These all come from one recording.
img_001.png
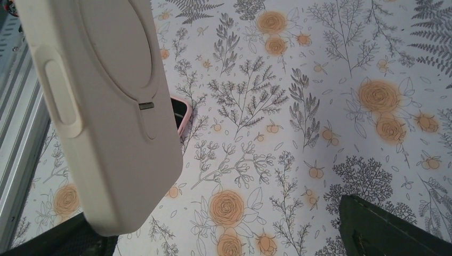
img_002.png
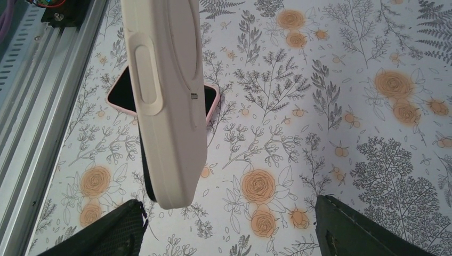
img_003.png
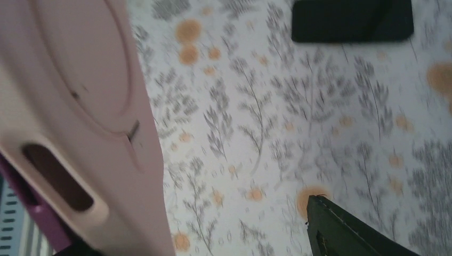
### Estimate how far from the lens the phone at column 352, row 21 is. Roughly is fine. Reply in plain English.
0.30 m from the camera.

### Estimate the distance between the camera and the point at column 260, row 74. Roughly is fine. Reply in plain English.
0.31 m.

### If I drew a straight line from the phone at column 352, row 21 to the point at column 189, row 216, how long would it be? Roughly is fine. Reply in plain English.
Roughly 0.33 m.

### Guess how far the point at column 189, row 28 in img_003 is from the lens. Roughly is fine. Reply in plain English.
Depth: 0.34 m.

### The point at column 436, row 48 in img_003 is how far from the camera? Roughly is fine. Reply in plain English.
Roughly 0.28 m from the viewpoint.

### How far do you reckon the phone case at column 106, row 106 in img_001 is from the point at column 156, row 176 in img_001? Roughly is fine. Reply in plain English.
~0.04 m

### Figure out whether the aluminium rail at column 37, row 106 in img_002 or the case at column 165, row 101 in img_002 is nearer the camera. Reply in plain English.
The case, I think.

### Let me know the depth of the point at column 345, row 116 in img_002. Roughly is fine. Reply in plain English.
About 0.28 m from the camera.

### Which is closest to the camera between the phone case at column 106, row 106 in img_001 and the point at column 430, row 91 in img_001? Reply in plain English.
It's the phone case at column 106, row 106 in img_001.

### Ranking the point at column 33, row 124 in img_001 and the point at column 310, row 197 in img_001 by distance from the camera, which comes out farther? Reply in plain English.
My answer is the point at column 33, row 124 in img_001.

